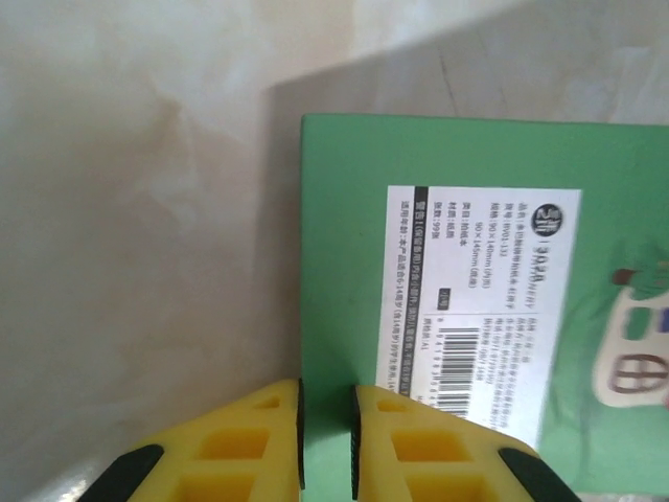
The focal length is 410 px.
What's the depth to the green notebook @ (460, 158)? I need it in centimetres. 8.0 centimetres
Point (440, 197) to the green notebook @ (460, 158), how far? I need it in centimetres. 0.8 centimetres
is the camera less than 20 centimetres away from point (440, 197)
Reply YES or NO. YES
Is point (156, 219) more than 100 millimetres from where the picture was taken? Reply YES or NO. NO
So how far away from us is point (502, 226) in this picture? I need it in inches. 3.3 inches
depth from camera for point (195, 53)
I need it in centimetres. 7.4 centimetres
